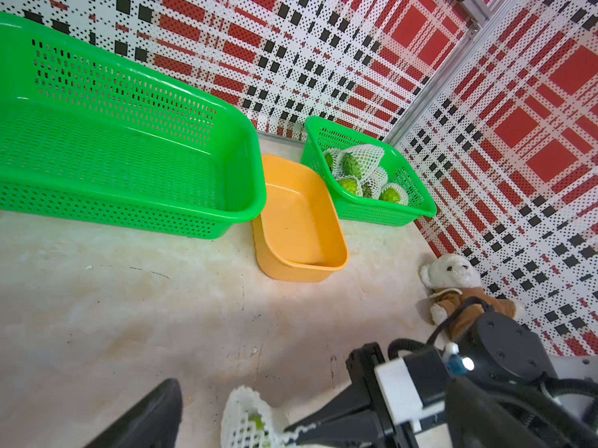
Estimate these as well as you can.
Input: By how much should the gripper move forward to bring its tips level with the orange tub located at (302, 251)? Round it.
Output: about 39 centimetres
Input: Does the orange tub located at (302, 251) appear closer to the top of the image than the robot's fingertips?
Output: yes
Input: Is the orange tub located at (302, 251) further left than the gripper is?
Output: yes
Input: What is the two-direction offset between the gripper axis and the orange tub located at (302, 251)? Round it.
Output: left 2 centimetres; down 16 centimetres
